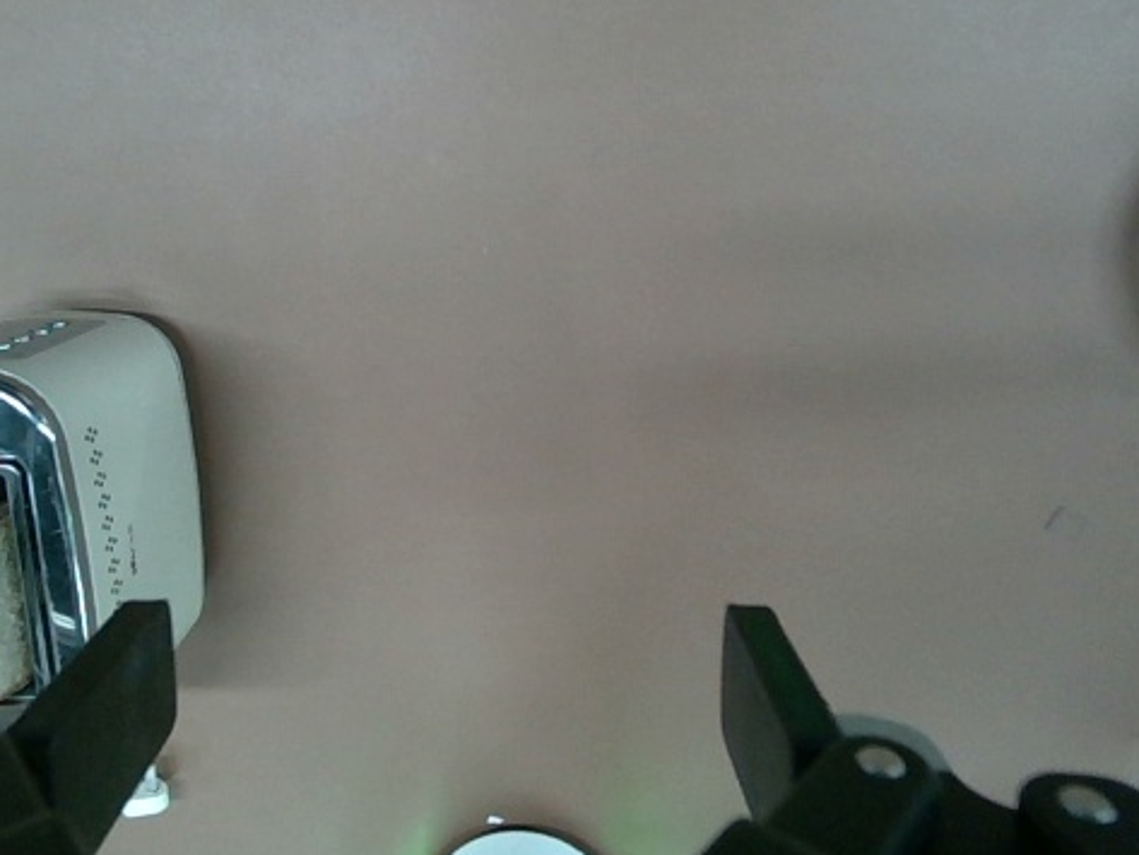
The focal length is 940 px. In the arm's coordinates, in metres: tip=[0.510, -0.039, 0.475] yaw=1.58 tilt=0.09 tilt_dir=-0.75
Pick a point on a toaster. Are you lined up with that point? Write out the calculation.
Toaster: pixel (51, 417)
Going straight down, the gripper lands at: (533, 294)
Error right in the picture ≈ -0.247 m
Error up in the picture ≈ -0.040 m
Picture right, in the arm's axes = (cos(yaw), sin(yaw)) = (cos(1.58), sin(1.58)) = (-0.009, 1.000)
Picture up, in the arm's axes = (-sin(yaw), cos(yaw)) = (-1.000, -0.009)
Move = error right × picture right + error up × picture up = -0.247 × (-0.009, 1.000) + (-0.040) × (-1.000, -0.009) = (0.042, -0.247) m
Target = tip + move = (0.510, -0.039) + (0.042, -0.247) = (0.552, -0.286) m
Distance to move = √(0.042² + (-0.247)²) = 0.251 m
Lined up (within 0.02 m)? 0.251 ≥ 0.02, so no
